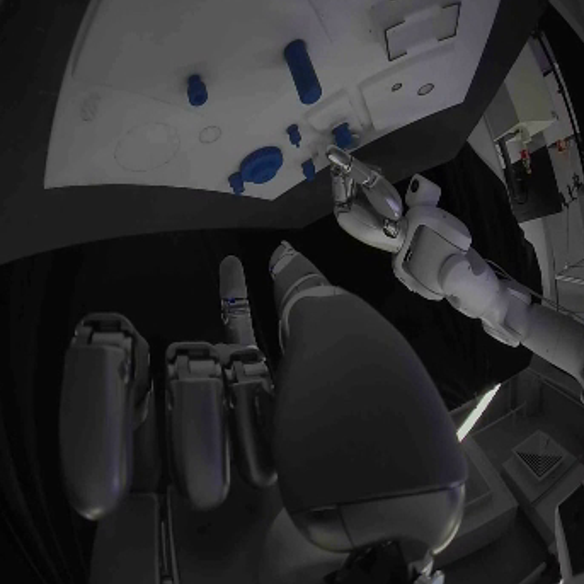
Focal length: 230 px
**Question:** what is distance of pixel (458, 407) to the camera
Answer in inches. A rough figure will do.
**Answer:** 42 inches

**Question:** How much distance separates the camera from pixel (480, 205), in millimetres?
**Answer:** 1056 millimetres

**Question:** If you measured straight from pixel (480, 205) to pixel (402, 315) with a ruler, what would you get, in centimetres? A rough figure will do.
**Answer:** 77 centimetres

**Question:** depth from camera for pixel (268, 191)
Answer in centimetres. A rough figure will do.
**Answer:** 42 centimetres

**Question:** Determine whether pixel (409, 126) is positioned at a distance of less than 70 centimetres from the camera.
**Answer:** Yes

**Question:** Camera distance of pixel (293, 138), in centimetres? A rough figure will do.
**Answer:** 25 centimetres

